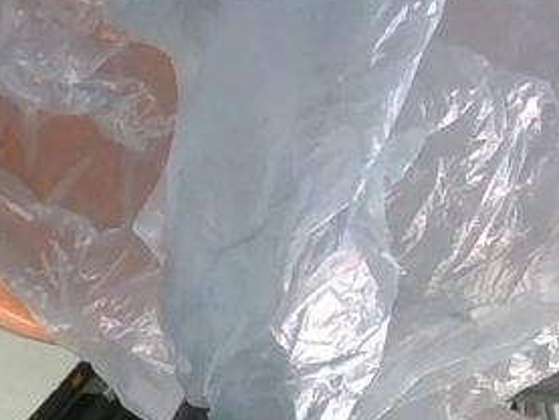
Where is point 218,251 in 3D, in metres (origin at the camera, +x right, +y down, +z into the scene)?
(-0.008, 0.005, 0.106)

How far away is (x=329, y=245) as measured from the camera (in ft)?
0.353

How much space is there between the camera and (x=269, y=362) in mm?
105

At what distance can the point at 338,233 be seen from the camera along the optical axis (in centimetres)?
10.8

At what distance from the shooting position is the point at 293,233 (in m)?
0.106

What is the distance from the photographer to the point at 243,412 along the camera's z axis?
110 mm

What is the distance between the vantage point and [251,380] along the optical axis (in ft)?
0.347

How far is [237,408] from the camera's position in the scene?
0.107 metres

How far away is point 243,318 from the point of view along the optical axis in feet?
0.346

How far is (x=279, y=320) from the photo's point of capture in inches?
4.11
